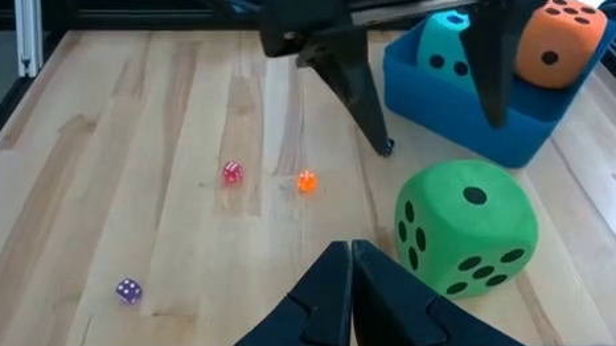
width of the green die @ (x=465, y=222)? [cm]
9.8 cm

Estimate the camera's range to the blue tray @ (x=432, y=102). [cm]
44.2 cm

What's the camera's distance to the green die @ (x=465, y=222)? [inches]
11.2 in

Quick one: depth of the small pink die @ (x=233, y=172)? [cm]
40.5 cm

